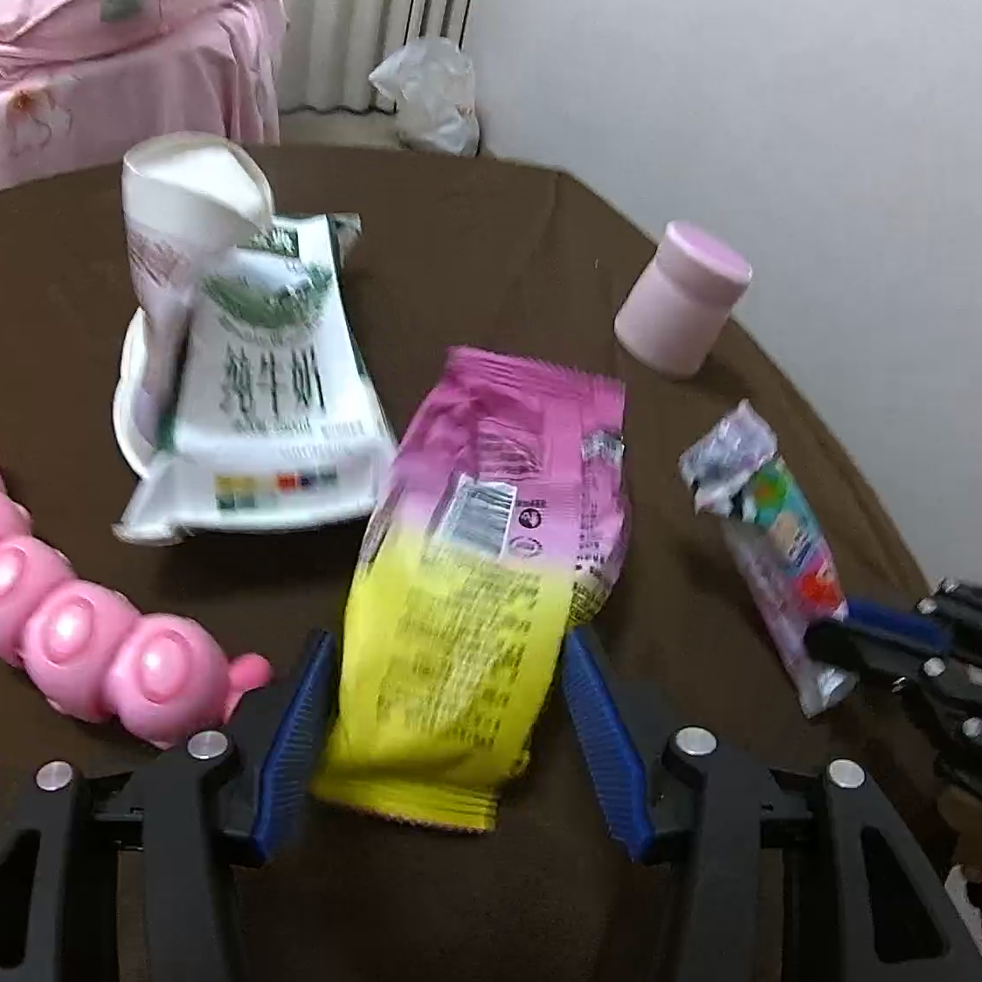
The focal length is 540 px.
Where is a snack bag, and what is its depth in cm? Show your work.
Pixel: (479, 584)
Endpoints: (359, 560), (570, 617)
Size in pixels = √((570 - 359)² + (617 - 560)²) = 219 px
Actual size ≈ 4.8 cm
Depth = focal length · actual size / size in pixels = 540 · 4.8 / 219 = 11.8 cm
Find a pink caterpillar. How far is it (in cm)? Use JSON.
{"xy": [51, 593], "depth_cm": 10.1}
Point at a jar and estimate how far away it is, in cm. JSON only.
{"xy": [681, 309], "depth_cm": 22.6}
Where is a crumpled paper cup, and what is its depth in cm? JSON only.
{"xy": [182, 209], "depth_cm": 10.3}
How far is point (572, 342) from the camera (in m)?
0.247
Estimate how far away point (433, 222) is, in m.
0.291
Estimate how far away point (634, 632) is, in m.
0.161
